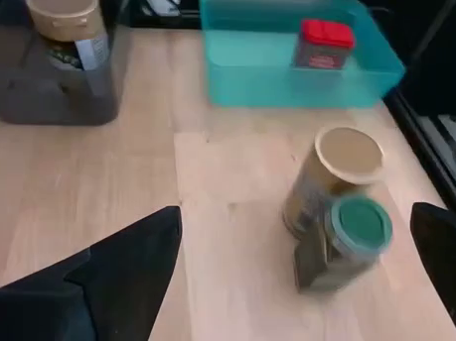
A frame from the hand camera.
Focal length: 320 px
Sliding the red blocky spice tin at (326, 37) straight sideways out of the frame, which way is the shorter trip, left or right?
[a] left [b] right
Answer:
[b] right
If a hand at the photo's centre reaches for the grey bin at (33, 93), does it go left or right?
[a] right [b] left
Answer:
[b] left
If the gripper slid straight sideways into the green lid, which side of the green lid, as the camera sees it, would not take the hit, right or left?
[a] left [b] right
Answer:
[b] right
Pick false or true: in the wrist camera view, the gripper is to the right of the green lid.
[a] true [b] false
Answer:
[b] false
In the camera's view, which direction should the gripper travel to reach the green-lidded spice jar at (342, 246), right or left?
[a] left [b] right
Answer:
[b] right
